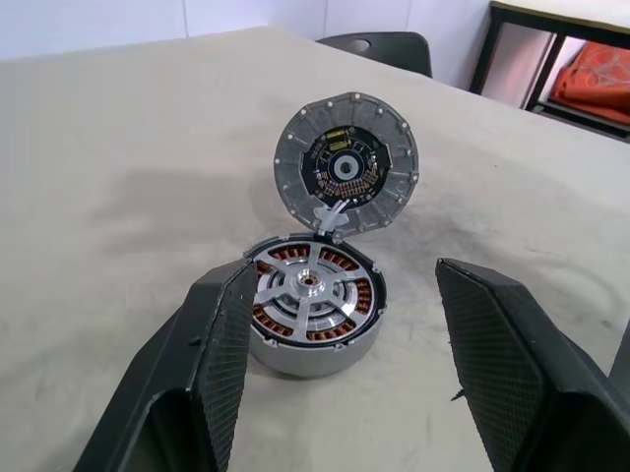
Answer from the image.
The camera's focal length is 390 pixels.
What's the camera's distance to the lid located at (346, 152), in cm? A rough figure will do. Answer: 24 cm.
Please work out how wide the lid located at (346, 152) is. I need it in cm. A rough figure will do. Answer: 9 cm.
